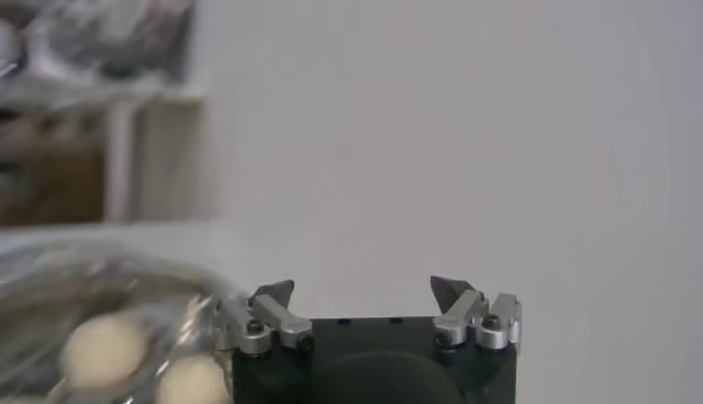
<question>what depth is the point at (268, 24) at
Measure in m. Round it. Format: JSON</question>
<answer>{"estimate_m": 0.53}</answer>
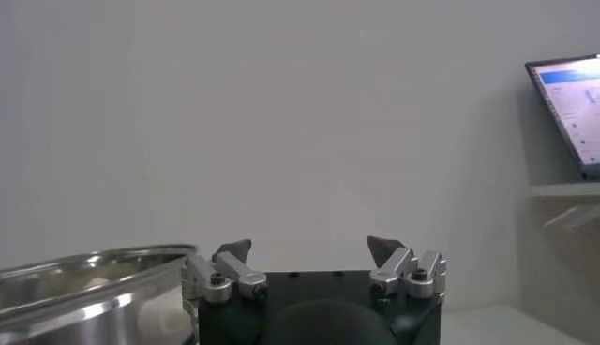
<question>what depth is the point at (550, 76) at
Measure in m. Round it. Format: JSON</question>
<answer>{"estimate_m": 0.58}</answer>
